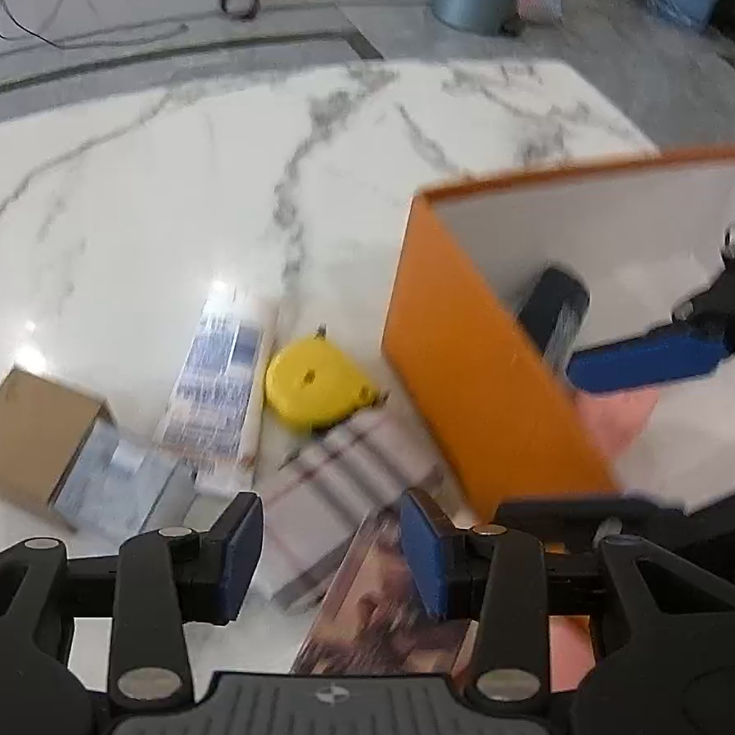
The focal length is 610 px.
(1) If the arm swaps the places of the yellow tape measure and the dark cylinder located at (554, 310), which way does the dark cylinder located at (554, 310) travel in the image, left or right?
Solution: left
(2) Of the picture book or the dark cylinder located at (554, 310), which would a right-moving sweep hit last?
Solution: the dark cylinder
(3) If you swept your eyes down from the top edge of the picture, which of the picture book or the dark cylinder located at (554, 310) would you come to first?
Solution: the dark cylinder
